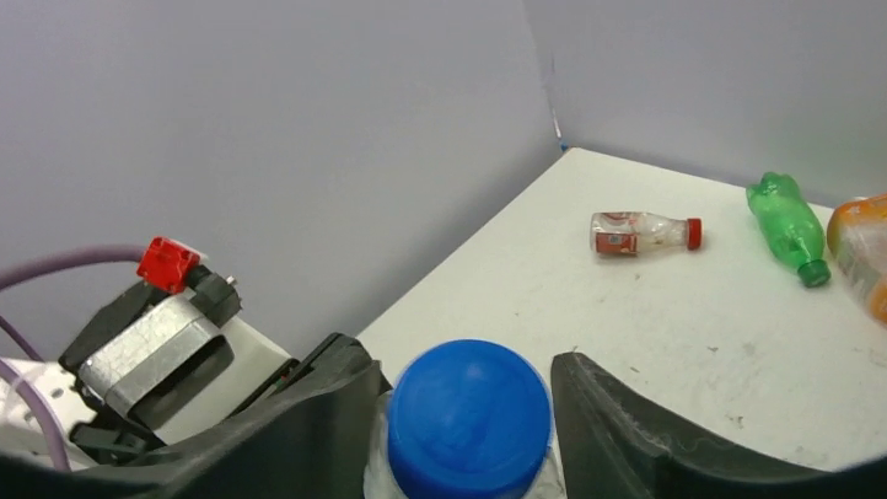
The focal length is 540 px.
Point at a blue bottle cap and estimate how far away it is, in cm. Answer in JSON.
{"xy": [468, 412], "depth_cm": 11.2}
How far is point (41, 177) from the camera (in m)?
0.55
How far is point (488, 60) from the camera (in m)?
0.86
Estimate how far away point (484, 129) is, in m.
0.91
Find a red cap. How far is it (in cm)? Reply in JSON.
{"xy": [693, 221], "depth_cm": 71.6}
